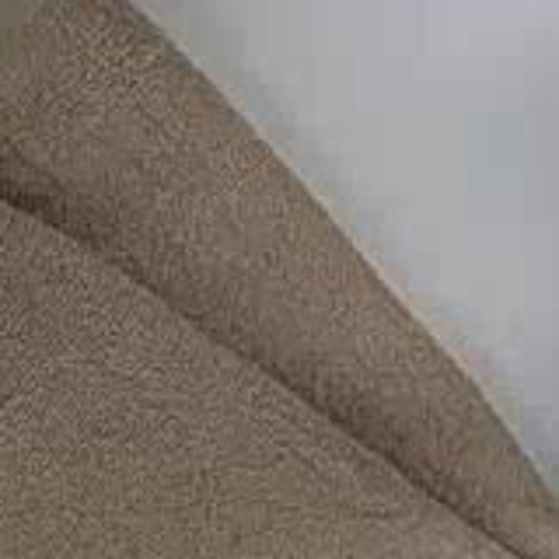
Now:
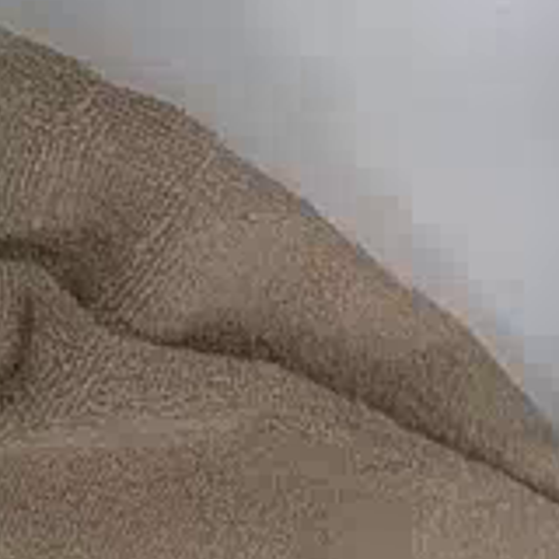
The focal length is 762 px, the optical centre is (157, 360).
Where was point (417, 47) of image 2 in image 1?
[404, 147]
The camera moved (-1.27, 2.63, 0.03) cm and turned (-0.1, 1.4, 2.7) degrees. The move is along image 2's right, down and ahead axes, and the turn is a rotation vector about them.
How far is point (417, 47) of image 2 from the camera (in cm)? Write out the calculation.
Match in image 1: (404, 147)
Lens distortion: small
With the camera's turn undone = (404, 147) rotated by (0.1, -1.4, -2.7) degrees = (373, 136)
Disparity in y = 136 - 47 = 89 px
Pixels from centre = 136 - 360 = -224 px
Depth = (focal length · move down - pixels from centre · move ahead) / disparity = (762 · 2.63 - (-224) · 0.03) / 89 = (2004.06 - (-6.72)) / 89 = 2010.78 / 89 = 22.6 cm
